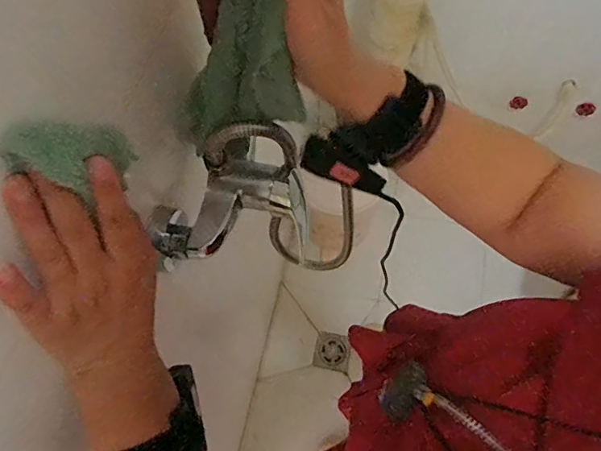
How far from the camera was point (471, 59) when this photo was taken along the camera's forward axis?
149.4 centimetres

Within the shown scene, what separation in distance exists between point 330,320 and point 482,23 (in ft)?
3.248

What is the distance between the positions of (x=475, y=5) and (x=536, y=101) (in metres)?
0.361

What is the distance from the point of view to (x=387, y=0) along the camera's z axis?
1.094 metres

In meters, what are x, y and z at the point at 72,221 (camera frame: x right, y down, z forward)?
(-0.124, -0.002, 0.269)

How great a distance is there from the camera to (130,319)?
0.311 meters

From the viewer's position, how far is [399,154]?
0.392m

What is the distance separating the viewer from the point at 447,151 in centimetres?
41.2

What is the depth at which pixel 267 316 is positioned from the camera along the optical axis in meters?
1.549

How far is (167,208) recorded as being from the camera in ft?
1.505

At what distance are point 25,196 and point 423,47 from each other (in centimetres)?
116.7

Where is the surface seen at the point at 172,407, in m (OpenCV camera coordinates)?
(-0.087, 0.124, 0.337)

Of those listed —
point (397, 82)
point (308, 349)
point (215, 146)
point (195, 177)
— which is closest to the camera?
point (397, 82)

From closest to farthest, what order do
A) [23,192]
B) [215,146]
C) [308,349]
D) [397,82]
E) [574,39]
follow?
[23,192] → [397,82] → [215,146] → [574,39] → [308,349]

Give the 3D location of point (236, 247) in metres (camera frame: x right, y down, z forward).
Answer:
(-0.196, 0.068, 1.516)

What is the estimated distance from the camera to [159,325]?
141.7cm

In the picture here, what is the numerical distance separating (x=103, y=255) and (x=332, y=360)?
1.285 meters

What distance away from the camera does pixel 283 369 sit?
1551 millimetres

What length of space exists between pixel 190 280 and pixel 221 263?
10.7 centimetres

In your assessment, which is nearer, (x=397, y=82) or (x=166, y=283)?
(x=397, y=82)

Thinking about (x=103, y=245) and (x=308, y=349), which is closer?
(x=103, y=245)

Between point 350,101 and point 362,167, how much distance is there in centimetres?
6.3

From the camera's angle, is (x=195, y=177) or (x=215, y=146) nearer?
(x=215, y=146)
